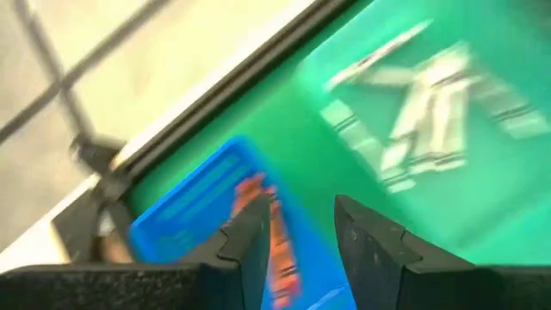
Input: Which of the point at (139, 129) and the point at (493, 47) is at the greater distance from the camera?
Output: the point at (139, 129)
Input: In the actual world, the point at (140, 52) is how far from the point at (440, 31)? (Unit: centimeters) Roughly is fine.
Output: 141 cm
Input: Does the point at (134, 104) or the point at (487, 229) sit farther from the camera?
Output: the point at (134, 104)
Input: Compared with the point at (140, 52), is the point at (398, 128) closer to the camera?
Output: yes
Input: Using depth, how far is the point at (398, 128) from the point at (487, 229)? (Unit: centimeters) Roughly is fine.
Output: 10 cm
